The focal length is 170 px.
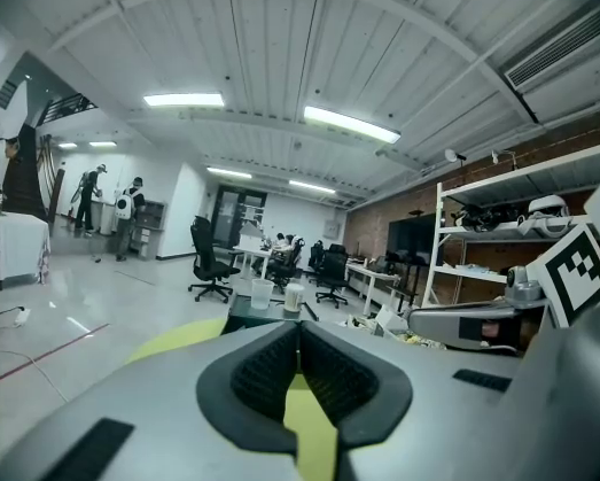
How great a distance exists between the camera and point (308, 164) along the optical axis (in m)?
4.27

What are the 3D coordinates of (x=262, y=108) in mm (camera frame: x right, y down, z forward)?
(-607, -2139, 2388)

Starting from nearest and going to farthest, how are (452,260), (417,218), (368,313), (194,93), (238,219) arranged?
(194,93) → (452,260) → (417,218) → (368,313) → (238,219)

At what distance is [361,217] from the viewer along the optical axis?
219.60 inches

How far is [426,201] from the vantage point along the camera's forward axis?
302.6cm

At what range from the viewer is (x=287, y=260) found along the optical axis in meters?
4.26

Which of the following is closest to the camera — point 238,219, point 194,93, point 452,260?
point 194,93

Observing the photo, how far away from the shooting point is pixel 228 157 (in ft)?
14.58

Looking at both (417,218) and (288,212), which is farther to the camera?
(288,212)

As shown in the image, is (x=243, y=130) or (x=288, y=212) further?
(x=288, y=212)

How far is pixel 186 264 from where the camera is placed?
149.26 inches

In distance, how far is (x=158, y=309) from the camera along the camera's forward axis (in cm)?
166.4

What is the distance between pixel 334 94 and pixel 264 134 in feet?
5.78

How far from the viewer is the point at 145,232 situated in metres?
3.21

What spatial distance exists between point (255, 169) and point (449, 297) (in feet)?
17.02

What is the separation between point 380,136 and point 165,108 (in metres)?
3.68

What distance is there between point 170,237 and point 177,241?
0.37 meters

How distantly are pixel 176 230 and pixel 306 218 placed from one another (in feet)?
12.46

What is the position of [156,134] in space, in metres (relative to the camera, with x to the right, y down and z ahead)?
(-3.507, -2.588, 3.141)

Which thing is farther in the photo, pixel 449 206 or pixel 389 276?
pixel 389 276

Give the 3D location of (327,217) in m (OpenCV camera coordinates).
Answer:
(0.900, -0.751, 5.631)

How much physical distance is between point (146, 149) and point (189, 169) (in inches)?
51.62

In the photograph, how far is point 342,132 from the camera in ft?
8.93
